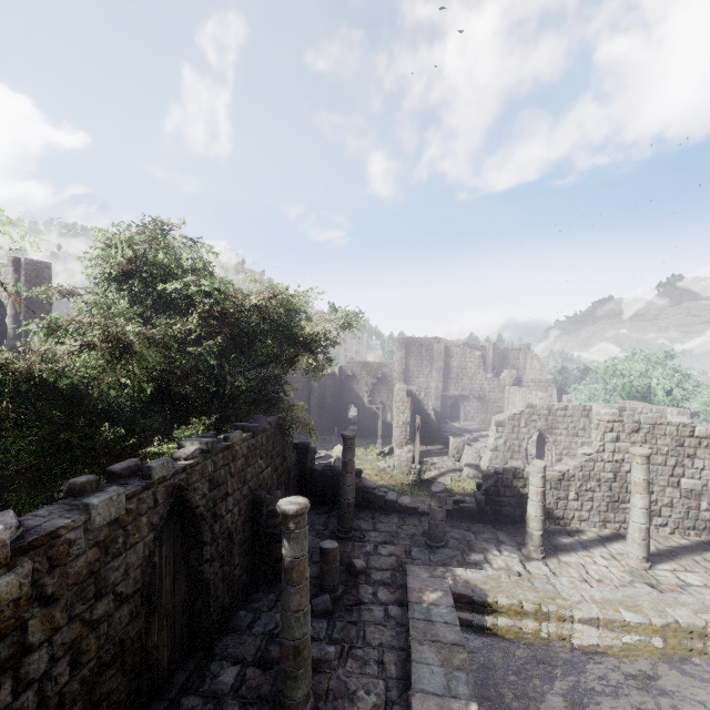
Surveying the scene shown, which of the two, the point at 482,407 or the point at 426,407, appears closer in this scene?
the point at 426,407

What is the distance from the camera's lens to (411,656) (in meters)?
7.91

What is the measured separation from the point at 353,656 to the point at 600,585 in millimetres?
8423

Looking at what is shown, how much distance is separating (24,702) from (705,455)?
20769 mm

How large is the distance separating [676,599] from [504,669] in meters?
5.98

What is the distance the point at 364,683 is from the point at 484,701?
2.54 metres

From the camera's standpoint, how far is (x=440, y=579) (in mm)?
10664

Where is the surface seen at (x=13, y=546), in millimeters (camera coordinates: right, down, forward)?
(-3949, 2215, 4109)

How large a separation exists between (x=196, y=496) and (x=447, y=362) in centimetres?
4207

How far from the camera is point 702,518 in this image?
14375 millimetres

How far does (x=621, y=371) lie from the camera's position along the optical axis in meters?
45.4

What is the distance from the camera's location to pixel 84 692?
5066 mm

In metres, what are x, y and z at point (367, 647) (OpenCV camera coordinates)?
(0.30, 6.91, 8.39)

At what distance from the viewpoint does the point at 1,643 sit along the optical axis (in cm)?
396

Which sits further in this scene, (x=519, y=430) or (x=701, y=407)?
(x=701, y=407)

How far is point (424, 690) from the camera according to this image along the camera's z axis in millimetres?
6914

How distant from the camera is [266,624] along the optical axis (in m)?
9.12

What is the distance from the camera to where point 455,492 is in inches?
947

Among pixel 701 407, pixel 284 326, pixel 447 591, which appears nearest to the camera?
pixel 447 591

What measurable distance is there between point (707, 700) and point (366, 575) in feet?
26.7

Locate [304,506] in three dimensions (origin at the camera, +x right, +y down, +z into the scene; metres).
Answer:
(-0.96, 2.88, 6.76)

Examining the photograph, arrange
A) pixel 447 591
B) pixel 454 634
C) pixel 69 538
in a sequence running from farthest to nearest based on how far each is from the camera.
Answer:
1. pixel 447 591
2. pixel 454 634
3. pixel 69 538

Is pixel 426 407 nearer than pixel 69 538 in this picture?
No
